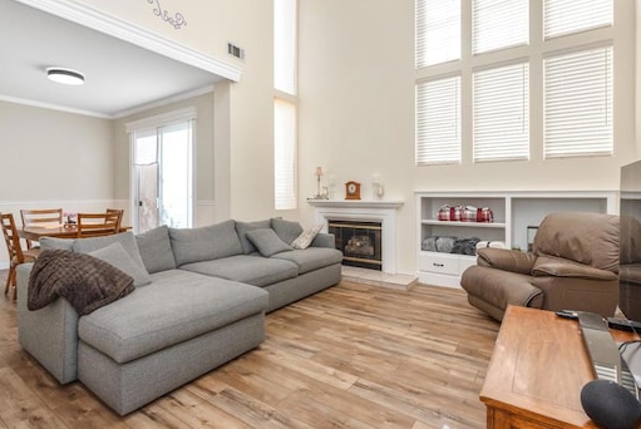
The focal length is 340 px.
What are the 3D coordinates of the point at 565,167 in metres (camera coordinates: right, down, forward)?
(2.63, -0.52, 3.84)

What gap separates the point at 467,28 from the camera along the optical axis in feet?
14.1

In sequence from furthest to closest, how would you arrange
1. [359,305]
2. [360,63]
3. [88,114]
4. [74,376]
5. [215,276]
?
[88,114] > [360,63] > [359,305] > [215,276] > [74,376]

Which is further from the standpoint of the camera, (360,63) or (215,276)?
(360,63)

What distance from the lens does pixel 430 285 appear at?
4381 millimetres

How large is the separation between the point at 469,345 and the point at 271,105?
3981 millimetres

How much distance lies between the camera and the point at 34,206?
17.5 ft

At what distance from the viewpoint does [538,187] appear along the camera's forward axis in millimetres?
3942

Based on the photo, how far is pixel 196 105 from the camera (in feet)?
16.7

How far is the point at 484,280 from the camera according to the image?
2.99 metres

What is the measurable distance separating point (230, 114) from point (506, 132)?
343 cm

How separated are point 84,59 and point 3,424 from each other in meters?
3.72

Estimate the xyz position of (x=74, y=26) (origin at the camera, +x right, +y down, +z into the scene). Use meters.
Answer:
(-2.28, -1.74, 2.90)

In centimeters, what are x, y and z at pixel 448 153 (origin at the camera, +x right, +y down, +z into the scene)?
(163, -79, 444)

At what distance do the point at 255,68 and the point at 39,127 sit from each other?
3952mm

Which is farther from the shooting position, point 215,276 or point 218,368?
point 215,276

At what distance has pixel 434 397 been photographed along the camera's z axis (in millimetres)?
1956

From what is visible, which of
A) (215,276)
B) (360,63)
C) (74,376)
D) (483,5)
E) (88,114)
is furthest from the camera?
(88,114)

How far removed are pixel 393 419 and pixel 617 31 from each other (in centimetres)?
429

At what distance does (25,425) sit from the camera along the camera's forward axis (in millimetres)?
1570

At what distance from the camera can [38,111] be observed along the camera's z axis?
531 cm

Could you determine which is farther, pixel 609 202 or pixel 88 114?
pixel 88 114

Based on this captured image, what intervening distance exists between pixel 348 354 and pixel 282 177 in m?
3.59
